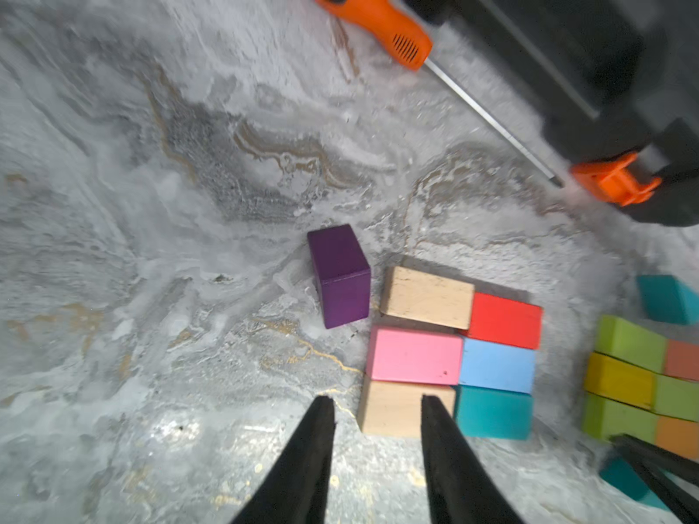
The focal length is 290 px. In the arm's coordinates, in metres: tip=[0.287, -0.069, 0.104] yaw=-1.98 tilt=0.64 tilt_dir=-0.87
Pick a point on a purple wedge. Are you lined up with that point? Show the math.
Purple wedge: at (340, 277)
Where the gripper would land if lowered vertically: (331, 347)
Error right in the picture ≈ 0.000 m
Error up in the picture ≈ 0.041 m
Picture right, in the arm's axes = (cos(yaw), sin(yaw)) = (cos(-1.98), sin(-1.98)) = (-0.398, -0.917)
Picture up, in the arm's axes = (-sin(yaw), cos(yaw)) = (0.917, -0.398)
Move = error right * picture right + error up * picture up = 0.000 * (-0.398, -0.917) + 0.041 * (0.917, -0.398) = (0.038, -0.016) m
New position = tip + move = (0.287, -0.069) + (0.038, -0.016) = (0.325, -0.085) m
Length of the move = sqrt(0.038^2 + (-0.016)^2) = 0.041 m
Lined up (within 0.02 m)? 0.041 >= 0.02, so no
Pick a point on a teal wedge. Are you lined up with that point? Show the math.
Teal wedge: at (673, 298)
Where the gripper would land if lowered vertically: (331, 347)
Error right in the picture ≈ 0.279 m
Error up in the picture ≈ 0.022 m
Picture right, in the arm's axes = (cos(yaw), sin(yaw)) = (cos(-1.98), sin(-1.98)) = (-0.398, -0.917)
Picture up, in the arm's axes = (-sin(yaw), cos(yaw)) = (0.917, -0.398)
Move = error right * picture right + error up * picture up = 0.279 * (-0.398, -0.917) + 0.022 * (0.917, -0.398) = (-0.091, -0.265) m
New position = tip + move = (0.287, -0.069) + (-0.091, -0.265) = (0.196, -0.334) m
Length of the move = sqrt((-0.091)^2 + (-0.265)^2) = 0.280 m
Lined up (within 0.02 m)? 0.280 >= 0.02, so no
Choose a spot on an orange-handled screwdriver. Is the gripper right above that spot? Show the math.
Orange-handled screwdriver: at (382, 31)
Where the gripper would land if lowered vertically: (331, 347)
Error right in the picture ≈ 0.028 m
Error up in the picture ≈ 0.191 m
Picture right, in the arm's axes = (cos(yaw), sin(yaw)) = (cos(-1.98), sin(-1.98)) = (-0.398, -0.917)
Picture up, in the arm's axes = (-sin(yaw), cos(yaw)) = (0.917, -0.398)
Move = error right * picture right + error up * picture up = 0.028 * (-0.398, -0.917) + 0.191 * (0.917, -0.398) = (0.164, -0.102) m
New position = tip + move = (0.287, -0.069) + (0.164, -0.102) = (0.451, -0.171) m
Length of the move = sqrt(0.164^2 + (-0.102)^2) = 0.193 m
Lined up (within 0.02 m)? 0.193 >= 0.02, so no
